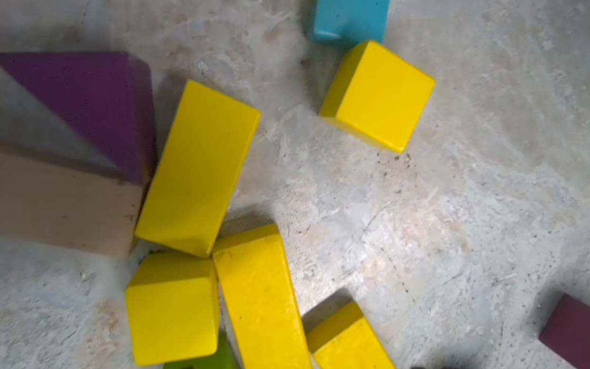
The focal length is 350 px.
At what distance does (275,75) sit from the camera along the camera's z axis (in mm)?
150

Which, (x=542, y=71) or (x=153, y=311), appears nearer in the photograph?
(x=153, y=311)

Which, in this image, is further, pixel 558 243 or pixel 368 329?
pixel 558 243

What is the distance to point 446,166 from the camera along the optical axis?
17.1 centimetres

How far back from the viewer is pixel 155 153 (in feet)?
0.465

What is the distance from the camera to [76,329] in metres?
0.157

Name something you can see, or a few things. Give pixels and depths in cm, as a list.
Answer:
- yellow cube [172, 308]: 13.1 cm

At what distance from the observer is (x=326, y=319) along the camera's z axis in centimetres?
17.3

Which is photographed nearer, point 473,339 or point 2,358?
point 2,358

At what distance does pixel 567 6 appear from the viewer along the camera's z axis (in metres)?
0.166

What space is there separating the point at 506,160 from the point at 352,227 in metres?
0.085

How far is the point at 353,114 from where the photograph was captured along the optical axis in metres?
0.129

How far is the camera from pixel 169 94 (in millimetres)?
145

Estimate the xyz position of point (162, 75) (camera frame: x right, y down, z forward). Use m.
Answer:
(-0.054, -0.041, 0.144)

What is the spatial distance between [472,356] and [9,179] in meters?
0.228

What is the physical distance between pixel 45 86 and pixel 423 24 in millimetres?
148

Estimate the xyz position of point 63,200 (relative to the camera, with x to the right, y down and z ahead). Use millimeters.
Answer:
(-86, 5, 133)

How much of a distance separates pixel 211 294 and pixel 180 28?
98 millimetres
